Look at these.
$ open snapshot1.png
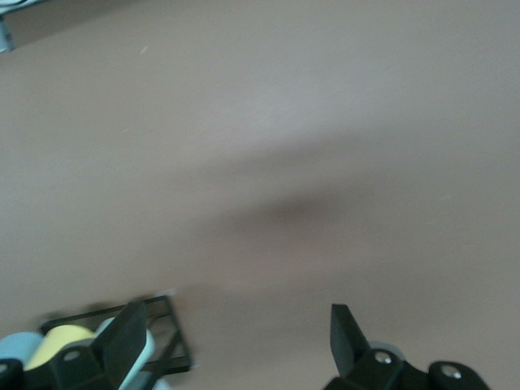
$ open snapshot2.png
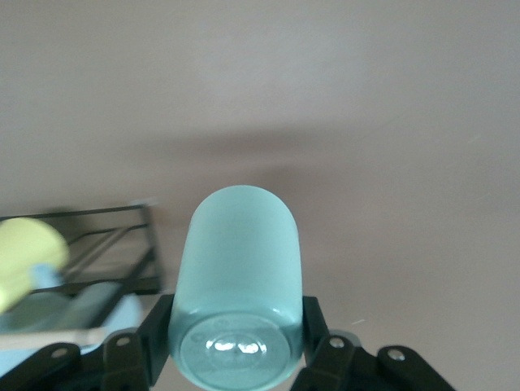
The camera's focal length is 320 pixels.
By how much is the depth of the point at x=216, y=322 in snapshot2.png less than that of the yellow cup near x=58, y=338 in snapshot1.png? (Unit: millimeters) 283 millimeters
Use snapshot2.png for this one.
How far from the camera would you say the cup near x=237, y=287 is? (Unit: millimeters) 124 millimeters
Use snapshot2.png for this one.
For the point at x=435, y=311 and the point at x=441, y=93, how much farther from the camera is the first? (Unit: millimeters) 94 millimeters
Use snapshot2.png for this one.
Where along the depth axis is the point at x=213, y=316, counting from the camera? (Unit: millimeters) 118 millimeters
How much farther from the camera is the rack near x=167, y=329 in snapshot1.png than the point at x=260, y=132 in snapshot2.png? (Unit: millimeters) 111 millimeters
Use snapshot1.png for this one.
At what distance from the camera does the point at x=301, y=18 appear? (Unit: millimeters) 392 millimeters
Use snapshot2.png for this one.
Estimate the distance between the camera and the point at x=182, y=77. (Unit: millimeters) 369 millimeters
